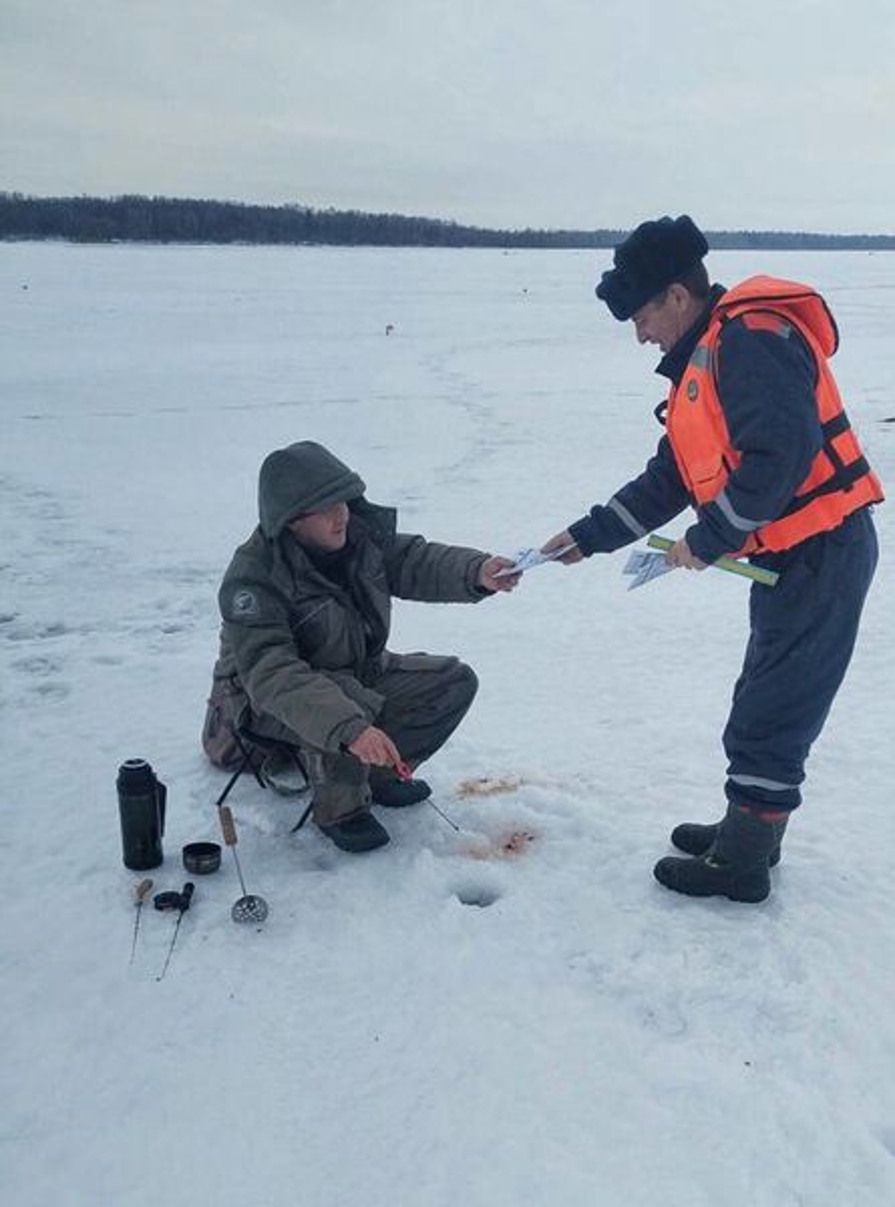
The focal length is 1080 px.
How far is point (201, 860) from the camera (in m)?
3.326
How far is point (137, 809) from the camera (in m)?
3.283
